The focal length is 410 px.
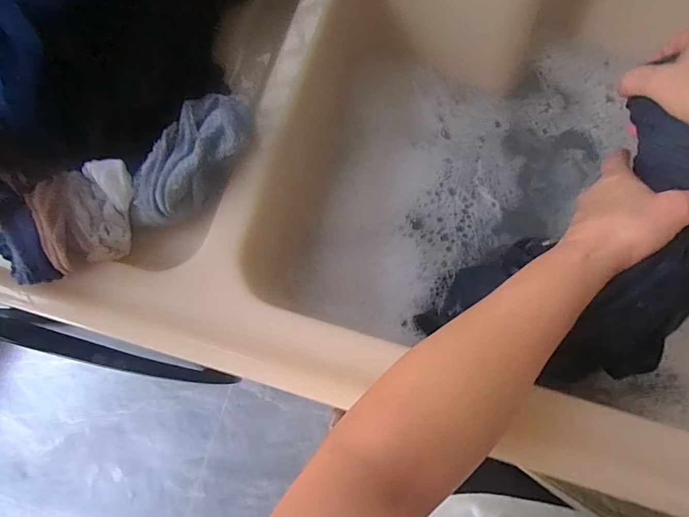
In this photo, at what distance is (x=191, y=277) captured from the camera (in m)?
0.316

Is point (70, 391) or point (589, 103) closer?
point (589, 103)

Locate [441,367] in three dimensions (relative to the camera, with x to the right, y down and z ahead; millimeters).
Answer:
(56, 63, 236)

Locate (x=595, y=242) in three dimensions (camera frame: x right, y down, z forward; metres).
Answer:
(0.165, -0.010, 0.268)

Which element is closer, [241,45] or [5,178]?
[5,178]

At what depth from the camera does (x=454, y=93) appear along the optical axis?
1.582 ft

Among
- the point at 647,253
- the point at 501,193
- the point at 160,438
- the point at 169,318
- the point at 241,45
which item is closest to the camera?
the point at 647,253

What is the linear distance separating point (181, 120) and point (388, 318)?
0.264 m

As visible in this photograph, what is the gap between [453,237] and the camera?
442 millimetres

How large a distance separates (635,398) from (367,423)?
33.0 cm

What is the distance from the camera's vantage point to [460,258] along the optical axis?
436 millimetres

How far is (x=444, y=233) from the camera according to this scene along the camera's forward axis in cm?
44.5

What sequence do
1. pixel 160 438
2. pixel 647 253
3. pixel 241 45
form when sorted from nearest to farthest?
pixel 647 253, pixel 241 45, pixel 160 438

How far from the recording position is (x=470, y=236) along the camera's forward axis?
44.1 centimetres

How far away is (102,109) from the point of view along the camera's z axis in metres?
0.323

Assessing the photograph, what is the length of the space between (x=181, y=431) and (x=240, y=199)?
1022mm

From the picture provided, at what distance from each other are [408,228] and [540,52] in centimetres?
28.7

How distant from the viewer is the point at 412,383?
0.771ft

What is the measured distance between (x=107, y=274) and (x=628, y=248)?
366 mm

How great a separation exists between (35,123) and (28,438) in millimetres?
1192

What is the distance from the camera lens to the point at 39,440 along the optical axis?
1120mm

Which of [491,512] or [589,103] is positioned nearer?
[491,512]

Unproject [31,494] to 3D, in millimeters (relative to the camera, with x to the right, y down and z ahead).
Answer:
(-837, 629, 1091)
